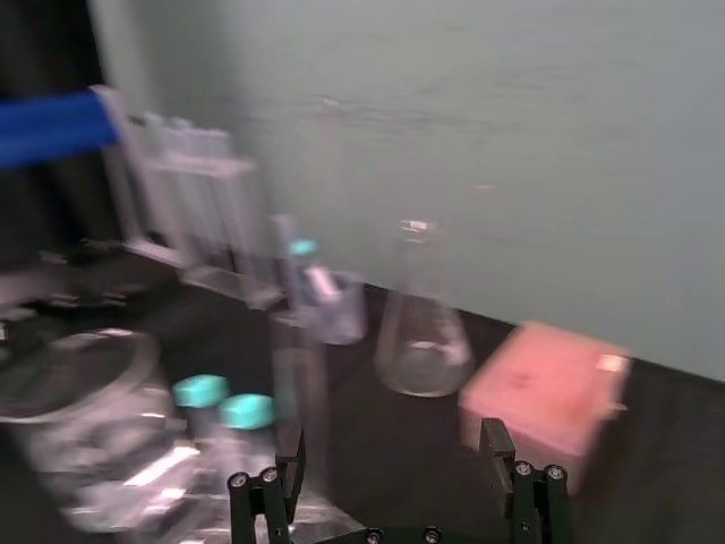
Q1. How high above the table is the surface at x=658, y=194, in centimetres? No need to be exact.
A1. 12 cm

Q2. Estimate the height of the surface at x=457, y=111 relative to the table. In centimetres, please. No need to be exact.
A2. 19 cm

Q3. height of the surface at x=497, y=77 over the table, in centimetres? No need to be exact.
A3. 23 cm

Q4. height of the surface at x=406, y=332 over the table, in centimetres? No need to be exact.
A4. 0 cm

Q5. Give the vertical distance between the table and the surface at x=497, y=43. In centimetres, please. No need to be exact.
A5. 28 cm

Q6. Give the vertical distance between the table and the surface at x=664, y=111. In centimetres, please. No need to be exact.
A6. 21 cm

